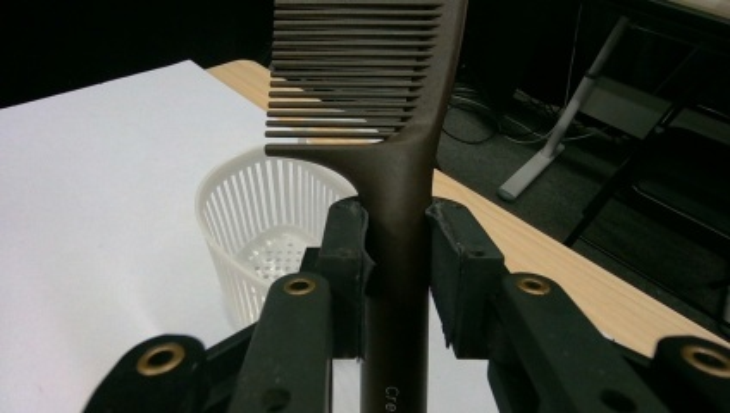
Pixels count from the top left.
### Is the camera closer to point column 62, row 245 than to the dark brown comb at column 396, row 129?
no

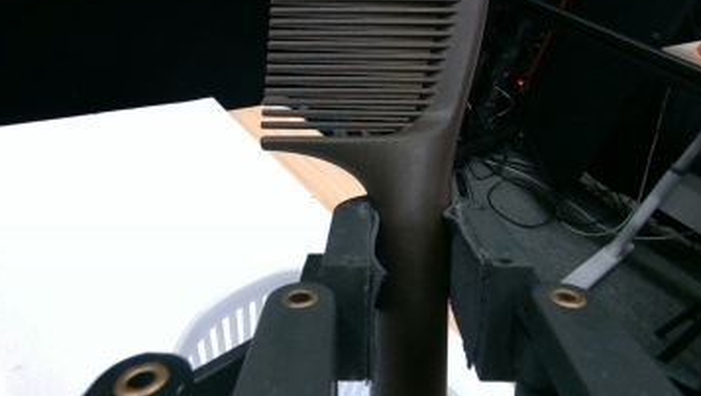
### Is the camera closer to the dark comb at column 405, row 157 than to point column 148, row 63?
yes

